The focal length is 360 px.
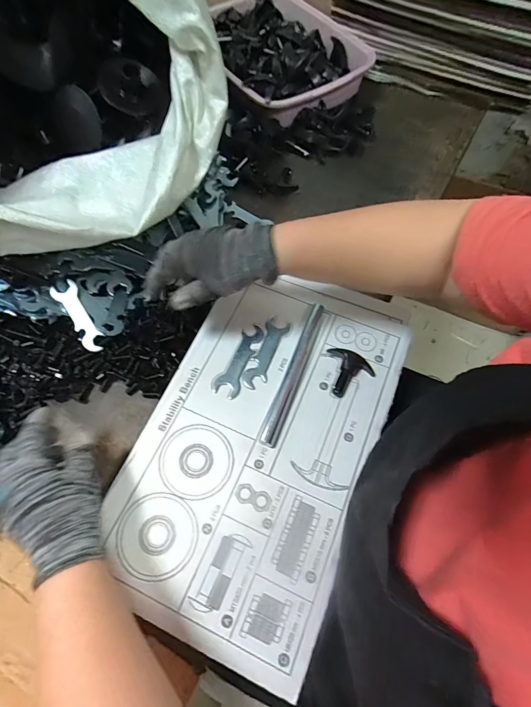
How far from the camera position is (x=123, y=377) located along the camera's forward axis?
1.383 feet

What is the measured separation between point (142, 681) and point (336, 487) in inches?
8.25

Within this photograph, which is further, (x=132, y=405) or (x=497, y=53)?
(x=497, y=53)

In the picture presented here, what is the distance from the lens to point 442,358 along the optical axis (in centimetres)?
131.5

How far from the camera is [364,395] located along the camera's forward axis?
40.0 centimetres

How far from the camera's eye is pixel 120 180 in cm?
42.6

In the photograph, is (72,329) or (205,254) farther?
(72,329)

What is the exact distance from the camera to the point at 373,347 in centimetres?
42.3

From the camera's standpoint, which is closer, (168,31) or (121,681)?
(121,681)

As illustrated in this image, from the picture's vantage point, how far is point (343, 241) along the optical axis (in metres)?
0.327

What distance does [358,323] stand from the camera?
436mm

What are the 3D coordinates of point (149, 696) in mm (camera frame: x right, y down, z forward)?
(-72, 212, 225)

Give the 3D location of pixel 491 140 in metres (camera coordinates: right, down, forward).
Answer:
(0.688, -0.647, 1.105)

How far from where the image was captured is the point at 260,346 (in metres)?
0.422

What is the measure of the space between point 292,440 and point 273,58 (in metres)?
0.618

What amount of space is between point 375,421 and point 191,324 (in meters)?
0.243

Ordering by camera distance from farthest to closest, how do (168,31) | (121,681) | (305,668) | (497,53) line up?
(497,53) → (168,31) → (305,668) → (121,681)

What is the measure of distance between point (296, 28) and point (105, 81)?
1.361ft

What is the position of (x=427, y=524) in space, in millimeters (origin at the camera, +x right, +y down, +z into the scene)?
(103, 108, 229)

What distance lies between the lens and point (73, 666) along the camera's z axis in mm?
219

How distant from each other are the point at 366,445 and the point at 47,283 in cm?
41.0

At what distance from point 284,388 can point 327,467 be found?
0.095 m

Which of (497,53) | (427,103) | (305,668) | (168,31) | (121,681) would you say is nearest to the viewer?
(121,681)
